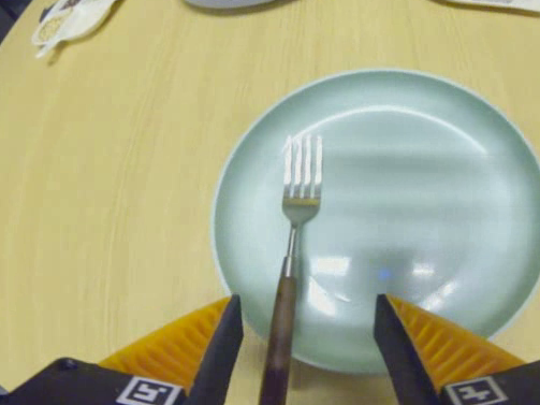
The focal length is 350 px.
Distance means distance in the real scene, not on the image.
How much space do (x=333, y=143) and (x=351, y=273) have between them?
9.8 cm

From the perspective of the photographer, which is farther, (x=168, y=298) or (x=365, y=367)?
(x=168, y=298)

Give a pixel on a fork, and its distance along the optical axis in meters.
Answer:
[288, 265], 0.193 meters

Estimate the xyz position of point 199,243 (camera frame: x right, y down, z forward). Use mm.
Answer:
(-50, 34, 240)

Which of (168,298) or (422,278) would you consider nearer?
(422,278)

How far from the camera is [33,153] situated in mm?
318

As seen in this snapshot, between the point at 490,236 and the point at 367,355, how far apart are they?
0.361ft

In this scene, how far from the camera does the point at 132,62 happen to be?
0.317 meters

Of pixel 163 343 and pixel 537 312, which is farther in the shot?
pixel 537 312

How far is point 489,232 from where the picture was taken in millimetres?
183

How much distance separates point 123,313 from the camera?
0.777ft

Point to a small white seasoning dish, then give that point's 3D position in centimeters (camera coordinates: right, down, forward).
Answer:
(84, 8), at (-27.6, -29.3, 35.8)

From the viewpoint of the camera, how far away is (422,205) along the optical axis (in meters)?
0.201

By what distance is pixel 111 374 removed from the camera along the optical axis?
0.079 meters

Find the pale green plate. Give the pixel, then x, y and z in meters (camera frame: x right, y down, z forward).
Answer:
(429, 190), at (0.100, -0.006, 0.202)

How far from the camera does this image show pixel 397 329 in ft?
0.387

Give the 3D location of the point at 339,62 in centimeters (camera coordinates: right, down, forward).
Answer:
(5.5, -12.8, 25.4)

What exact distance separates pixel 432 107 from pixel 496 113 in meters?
0.045

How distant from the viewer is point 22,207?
29.8 centimetres

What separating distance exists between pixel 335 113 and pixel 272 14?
0.157 m

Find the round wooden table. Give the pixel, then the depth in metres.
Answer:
[97,169], 0.285 metres
